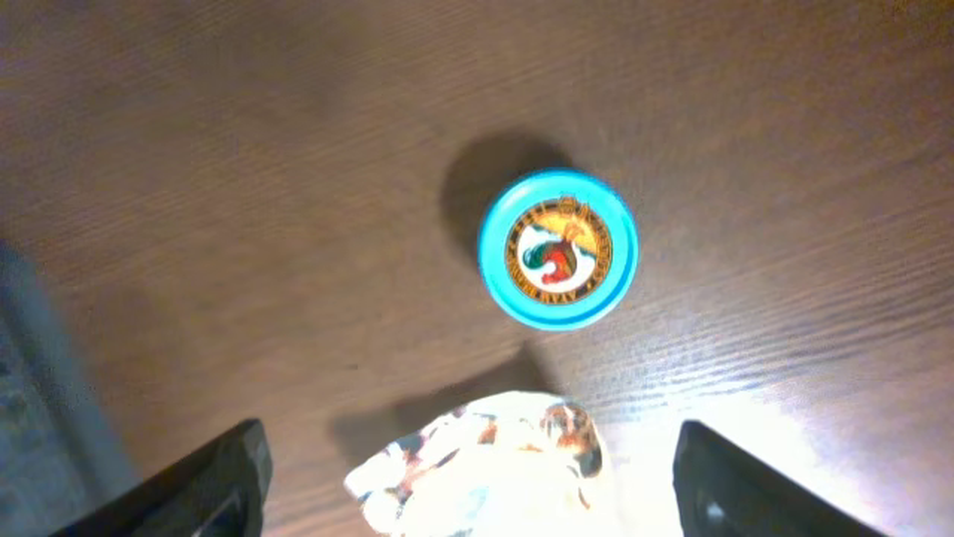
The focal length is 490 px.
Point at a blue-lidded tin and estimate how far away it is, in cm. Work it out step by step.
Position in the image: (558, 254)
Opposite edges: (558, 169), (558, 330)
Size in pixels = 330 − 169 = 161 px
Real size ≈ 7.4 cm
Depth = focal length × real size ÷ size in pixels = 490 × 7.4 ÷ 161 = 22.5 cm
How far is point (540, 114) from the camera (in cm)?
24.6
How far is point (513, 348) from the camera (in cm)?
26.3
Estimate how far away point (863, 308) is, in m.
0.26
